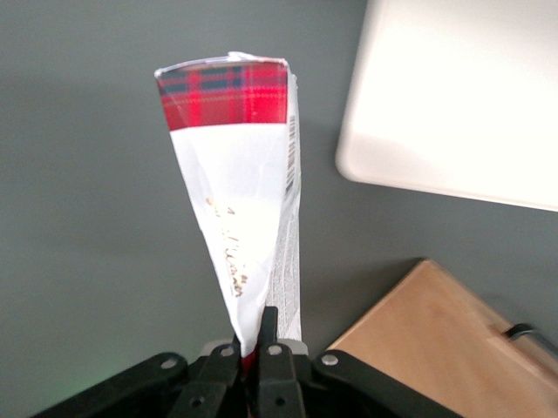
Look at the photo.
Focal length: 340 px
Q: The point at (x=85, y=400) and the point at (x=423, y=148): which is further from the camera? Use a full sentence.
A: Measured from the camera, the farther of the point at (x=85, y=400) and the point at (x=423, y=148) is the point at (x=423, y=148).
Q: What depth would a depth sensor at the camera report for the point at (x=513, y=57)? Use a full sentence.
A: The distance between the lens and the point at (x=513, y=57) is 0.409 m.
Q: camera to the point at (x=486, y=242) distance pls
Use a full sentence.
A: Seen from the camera, the point at (x=486, y=242) lies at a depth of 0.515 m.
